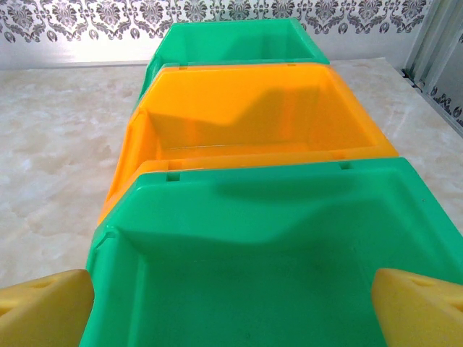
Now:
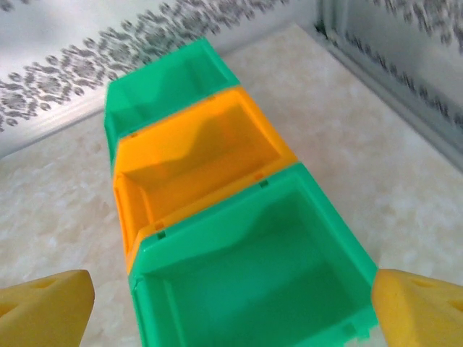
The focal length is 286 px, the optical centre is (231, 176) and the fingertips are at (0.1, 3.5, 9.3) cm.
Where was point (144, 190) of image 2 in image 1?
[161, 147]
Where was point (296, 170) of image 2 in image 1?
[396, 166]
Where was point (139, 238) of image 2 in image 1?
[139, 172]
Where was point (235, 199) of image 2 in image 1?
[297, 170]
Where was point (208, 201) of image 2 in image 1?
[256, 160]
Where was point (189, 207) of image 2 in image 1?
[225, 158]
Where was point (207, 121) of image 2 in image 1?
[275, 91]
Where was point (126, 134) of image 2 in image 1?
[173, 65]
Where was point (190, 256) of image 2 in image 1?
[193, 235]
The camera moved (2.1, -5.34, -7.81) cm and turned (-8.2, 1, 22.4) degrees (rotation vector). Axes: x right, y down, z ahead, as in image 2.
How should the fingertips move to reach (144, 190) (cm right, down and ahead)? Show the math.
In image 1: (161, 147)
Lens distortion: small
With the camera's turn undone = (161, 147) rotated by (8.2, -1, -22.4) degrees = (141, 136)
Shift in y = 136 - 190 = -54 px
Pixels from centre = 136 - 176 = -40 px
Depth = (focal length * move down - pixels from centre * move ahead) / shift = (286 * (-5.34) - (-40) * (-7.81)) / (-54) = (-1527.24 - 312.4) / (-54) = -1839.64 / (-54) = 34.1 cm
Right of the camera = (x - centre x) * depth / focal length = (144 - 231) * 34.1 / 286 = -10.4 cm
Down from the camera = (y - centre y) * depth / focal length = (190 - 176) * 34.1 / 286 = 1.7 cm
Offset = (right, down, depth) - fingertips = (-10.4, 1.7, 34.1) - (0.1, 3.5, 9.3) = (-10.5, -1.8, 24.8) cm
Would closing now pinch that exact spot? no
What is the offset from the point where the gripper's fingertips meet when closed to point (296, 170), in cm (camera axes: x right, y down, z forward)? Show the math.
In image 1: (396, 166)
Lens distortion: small
With the camera's turn undone = (396, 166) rotated by (8.2, -1, -22.4) degrees = (370, 63)
Shift in y = 63 - 170 = -107 px
Pixels from centre = 63 - 176 = -113 px
Depth = (focal length * move down - pixels from centre * move ahead) / shift = (286 * (-5.34) - (-113) * (-7.81)) / (-107) = (-1527.24 - 882.53) / (-107) = -2409.77 / (-107) = 22.5 cm
Right of the camera = (x - centre x) * depth / focal length = (296 - 231) * 22.5 / 286 = 5.1 cm
Down from the camera = (y - centre y) * depth / focal length = (170 - 176) * 22.5 / 286 = -0.5 cm
Offset = (right, down, depth) - fingertips = (5.1, -0.5, 22.5) - (0.1, 3.5, 9.3) = (5.0, -4.0, 13.2) cm
Would closing now pinch that exact spot? no
